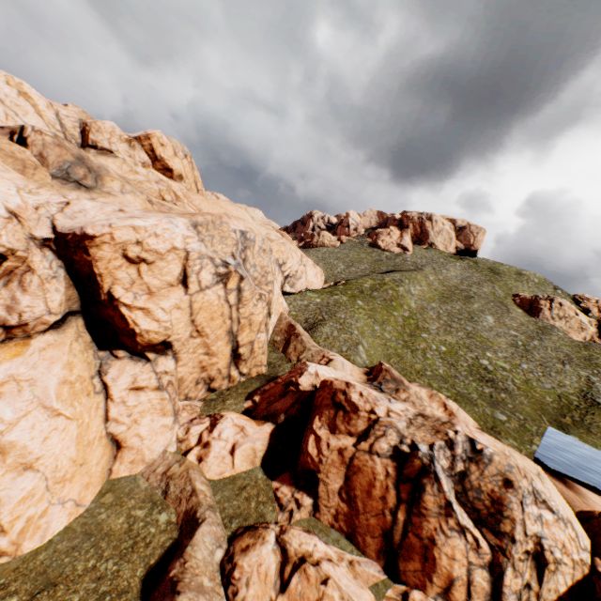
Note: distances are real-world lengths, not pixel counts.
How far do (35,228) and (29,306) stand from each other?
18.1ft

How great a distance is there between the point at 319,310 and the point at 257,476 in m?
27.6

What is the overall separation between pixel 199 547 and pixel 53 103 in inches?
1904

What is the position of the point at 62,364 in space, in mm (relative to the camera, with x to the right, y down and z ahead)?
(-14061, 3800, 17750)

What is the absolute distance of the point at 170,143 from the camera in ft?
153

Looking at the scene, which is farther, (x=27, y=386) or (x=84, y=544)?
(x=27, y=386)

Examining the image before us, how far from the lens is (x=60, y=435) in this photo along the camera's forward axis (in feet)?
51.6

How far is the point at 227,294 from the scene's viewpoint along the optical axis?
2550 cm

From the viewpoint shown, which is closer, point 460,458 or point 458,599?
point 458,599

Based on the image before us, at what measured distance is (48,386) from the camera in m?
16.5

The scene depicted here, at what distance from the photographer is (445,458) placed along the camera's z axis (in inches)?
709

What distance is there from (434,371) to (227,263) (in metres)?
31.2

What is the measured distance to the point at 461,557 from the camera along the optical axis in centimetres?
1510

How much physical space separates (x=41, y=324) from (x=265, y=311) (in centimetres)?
1776

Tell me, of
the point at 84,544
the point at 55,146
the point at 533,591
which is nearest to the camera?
the point at 84,544

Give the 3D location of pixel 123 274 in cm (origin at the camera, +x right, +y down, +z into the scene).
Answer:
(-1173, -171, 1991)

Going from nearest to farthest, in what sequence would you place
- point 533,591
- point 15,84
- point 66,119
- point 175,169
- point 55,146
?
1. point 533,591
2. point 55,146
3. point 15,84
4. point 66,119
5. point 175,169

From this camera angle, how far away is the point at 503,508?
640 inches

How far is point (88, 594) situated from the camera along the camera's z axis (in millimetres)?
12461

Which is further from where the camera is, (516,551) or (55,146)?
(55,146)

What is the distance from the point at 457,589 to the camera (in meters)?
14.5

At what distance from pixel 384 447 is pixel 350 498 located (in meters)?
3.53

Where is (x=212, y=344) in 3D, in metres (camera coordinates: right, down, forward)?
(-7.44, 3.70, 25.45)
